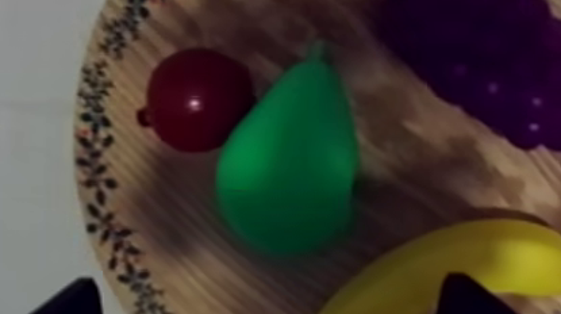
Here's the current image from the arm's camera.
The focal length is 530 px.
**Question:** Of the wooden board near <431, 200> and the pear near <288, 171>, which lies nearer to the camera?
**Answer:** I'd say the pear.

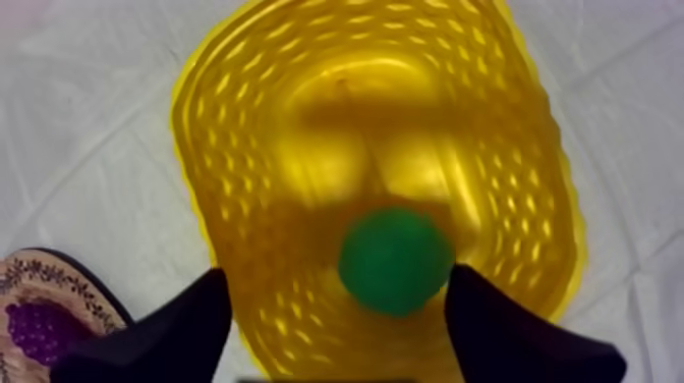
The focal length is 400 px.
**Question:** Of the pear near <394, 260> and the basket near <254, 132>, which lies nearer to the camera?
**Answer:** I'd say the pear.

